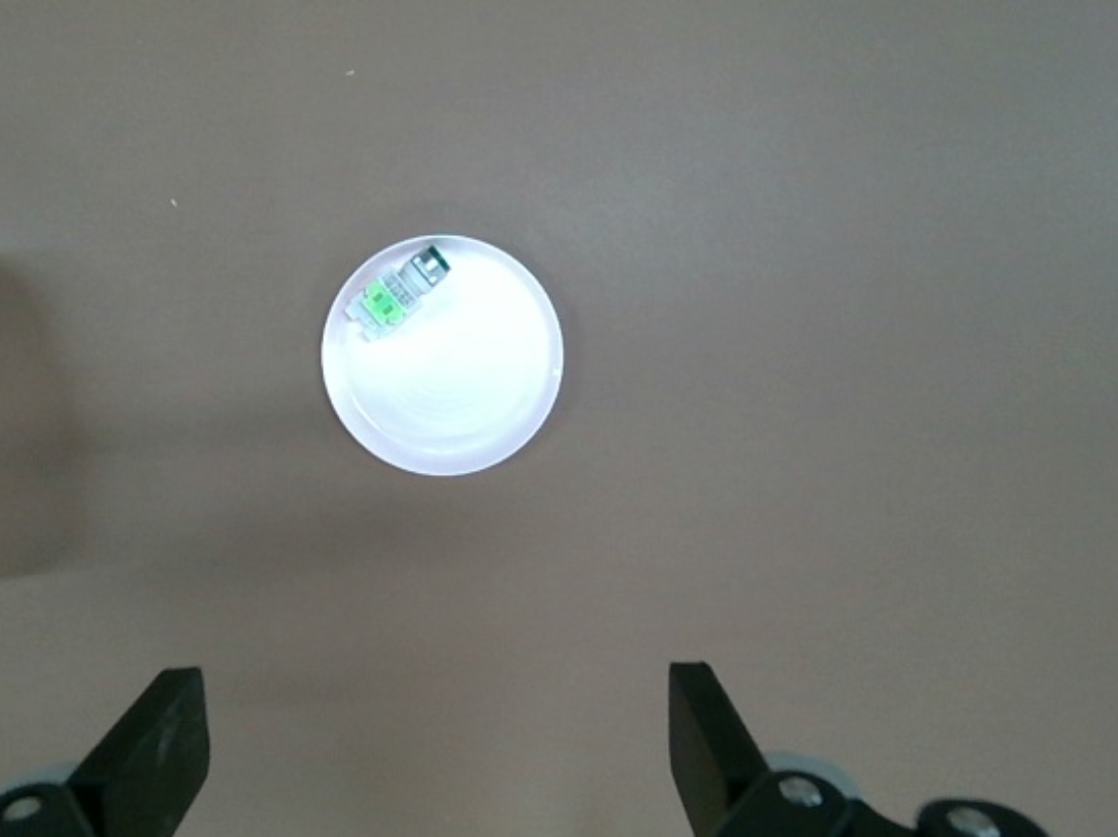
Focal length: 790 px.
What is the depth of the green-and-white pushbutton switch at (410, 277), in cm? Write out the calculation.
Real span ≈ 8.1 cm
Opposite edges: (362, 326), (438, 250)
Span in pixels = √((438 − 362)² + (326 − 250)²) = 107 px
Distance from the camera = focal length × real span ÷ span in pixels = 790 × 8.1 ÷ 107 = 59.8 cm
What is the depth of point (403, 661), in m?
0.650
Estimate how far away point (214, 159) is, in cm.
59.7
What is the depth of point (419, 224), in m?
0.606
